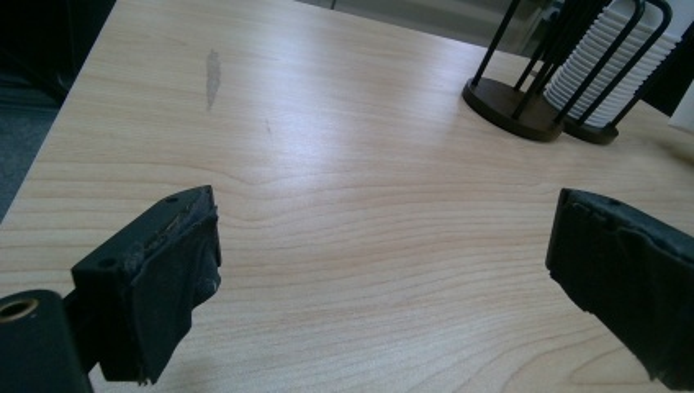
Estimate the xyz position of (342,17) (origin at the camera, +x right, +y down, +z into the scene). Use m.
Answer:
(-0.003, -0.234, 0.462)

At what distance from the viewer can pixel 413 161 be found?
243mm

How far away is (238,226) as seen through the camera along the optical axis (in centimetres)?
15.7

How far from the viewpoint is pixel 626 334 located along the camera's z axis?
72mm

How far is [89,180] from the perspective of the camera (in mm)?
151

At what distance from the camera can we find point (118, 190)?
151 mm

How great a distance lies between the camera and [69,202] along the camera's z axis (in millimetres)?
140

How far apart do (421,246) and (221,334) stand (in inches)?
4.10

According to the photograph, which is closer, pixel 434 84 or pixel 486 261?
pixel 486 261

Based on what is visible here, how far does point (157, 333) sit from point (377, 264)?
110mm

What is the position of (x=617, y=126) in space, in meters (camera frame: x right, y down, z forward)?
(0.360, -0.091, 0.463)

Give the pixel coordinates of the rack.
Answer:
[524,105]

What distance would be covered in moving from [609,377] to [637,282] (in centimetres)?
12.3

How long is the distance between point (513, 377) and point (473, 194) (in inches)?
4.75

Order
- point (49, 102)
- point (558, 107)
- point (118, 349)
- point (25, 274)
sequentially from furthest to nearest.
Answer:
point (49, 102) → point (558, 107) → point (25, 274) → point (118, 349)

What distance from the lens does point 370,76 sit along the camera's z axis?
0.335m

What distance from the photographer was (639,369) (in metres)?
0.164

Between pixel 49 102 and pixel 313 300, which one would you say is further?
pixel 49 102

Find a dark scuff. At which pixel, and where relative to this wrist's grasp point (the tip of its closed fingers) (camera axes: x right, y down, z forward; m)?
[211, 76], offset (-0.104, -0.090, 0.134)
